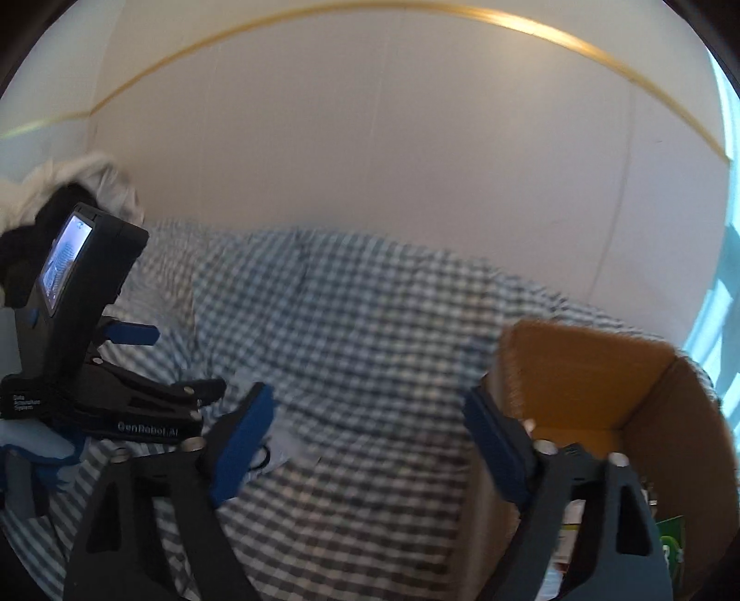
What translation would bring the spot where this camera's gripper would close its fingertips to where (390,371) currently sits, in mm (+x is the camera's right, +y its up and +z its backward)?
(23, -37, -207)

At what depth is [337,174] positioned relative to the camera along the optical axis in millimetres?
425

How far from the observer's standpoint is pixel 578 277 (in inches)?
14.49

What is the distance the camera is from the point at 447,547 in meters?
0.175

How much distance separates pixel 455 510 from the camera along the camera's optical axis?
20.8cm

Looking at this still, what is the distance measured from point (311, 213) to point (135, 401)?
42.1 cm

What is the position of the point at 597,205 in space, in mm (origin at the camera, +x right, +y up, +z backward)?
(350, 160, -312)

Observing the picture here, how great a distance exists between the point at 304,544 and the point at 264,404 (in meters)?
0.179

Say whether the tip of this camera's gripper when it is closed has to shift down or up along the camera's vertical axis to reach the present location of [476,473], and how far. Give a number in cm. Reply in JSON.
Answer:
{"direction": "down", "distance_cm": 10.0}

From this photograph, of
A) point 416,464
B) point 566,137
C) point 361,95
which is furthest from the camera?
point 361,95

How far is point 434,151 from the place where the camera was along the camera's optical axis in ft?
1.203

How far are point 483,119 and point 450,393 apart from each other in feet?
1.245

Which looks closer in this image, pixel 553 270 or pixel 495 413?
pixel 495 413

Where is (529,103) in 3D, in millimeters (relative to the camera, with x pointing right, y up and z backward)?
(233, 300, -284)

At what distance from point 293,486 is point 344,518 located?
0.195ft

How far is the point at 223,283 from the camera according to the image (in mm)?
382

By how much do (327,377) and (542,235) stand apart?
1.214 ft

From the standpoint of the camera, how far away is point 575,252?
0.356 meters

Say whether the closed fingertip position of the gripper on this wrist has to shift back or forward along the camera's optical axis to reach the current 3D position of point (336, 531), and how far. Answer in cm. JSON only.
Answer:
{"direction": "forward", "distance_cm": 6.3}

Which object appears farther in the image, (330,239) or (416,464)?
(330,239)

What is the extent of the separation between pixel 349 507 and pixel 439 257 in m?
0.314

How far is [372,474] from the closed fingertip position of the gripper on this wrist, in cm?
16.9

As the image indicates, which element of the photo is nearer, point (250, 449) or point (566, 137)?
point (250, 449)

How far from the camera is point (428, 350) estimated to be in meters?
0.339

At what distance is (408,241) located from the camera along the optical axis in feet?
1.440

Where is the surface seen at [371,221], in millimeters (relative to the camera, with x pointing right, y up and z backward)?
(2, 141, -443)

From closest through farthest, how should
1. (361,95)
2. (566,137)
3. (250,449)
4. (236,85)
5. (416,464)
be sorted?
(250,449) < (416,464) < (566,137) < (361,95) < (236,85)
